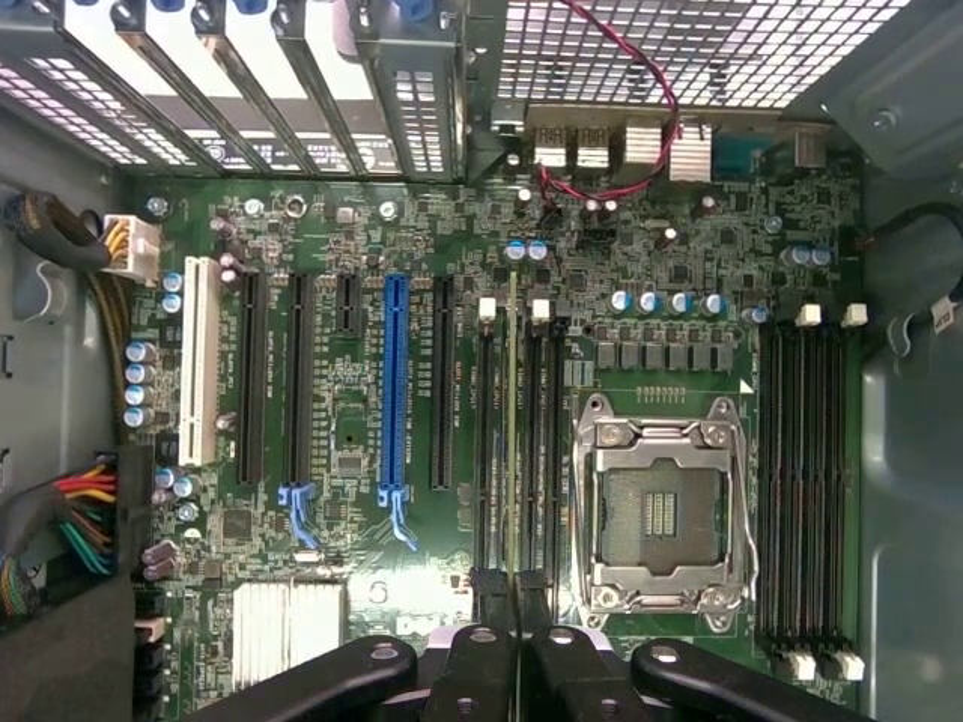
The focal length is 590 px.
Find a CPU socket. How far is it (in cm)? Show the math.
Location: (664, 534)
Edges: (665, 418), (665, 611)
Apparent size = 611 - 418 = 193 px
Actual size ≈ 8.3 cm
Distance from the camera = focal length · actual size / apparent size = 590 · 8.3 / 193 = 25.4 cm
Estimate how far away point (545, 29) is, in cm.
17.8
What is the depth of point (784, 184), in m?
0.262
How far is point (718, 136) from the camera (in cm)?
24.5
